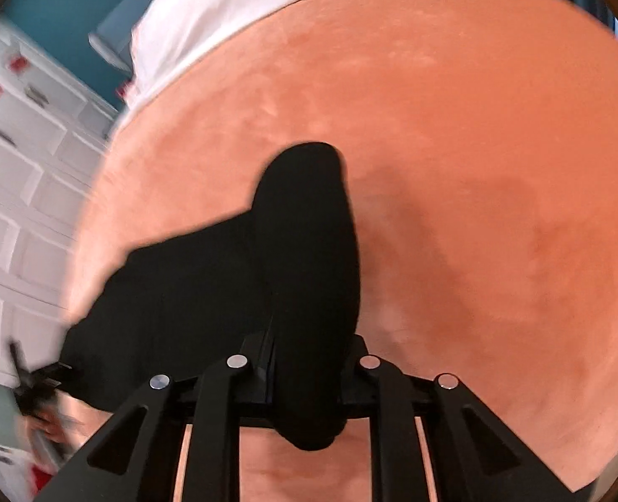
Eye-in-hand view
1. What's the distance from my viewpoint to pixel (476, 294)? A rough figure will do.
About 6 inches.
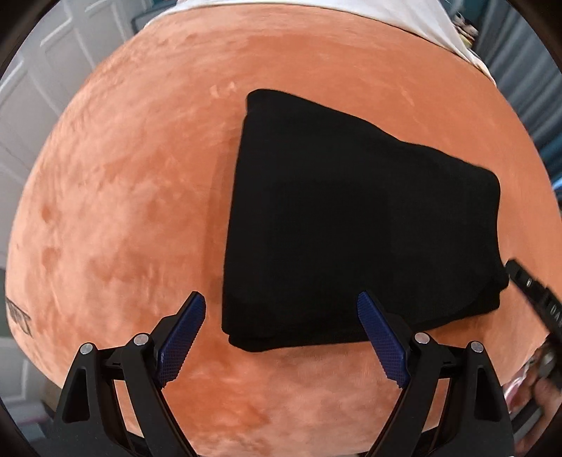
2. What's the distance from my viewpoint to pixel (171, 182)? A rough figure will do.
About 8 inches.
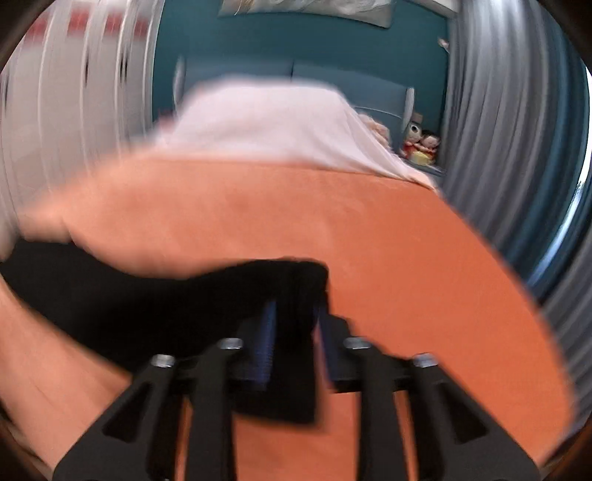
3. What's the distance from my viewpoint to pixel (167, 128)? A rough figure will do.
About 53 inches.
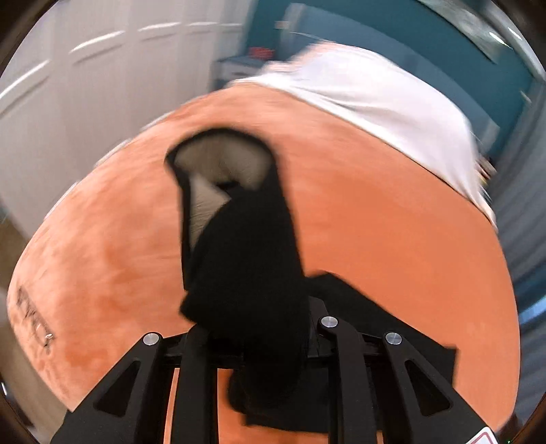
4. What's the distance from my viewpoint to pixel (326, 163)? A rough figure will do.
About 21 inches.
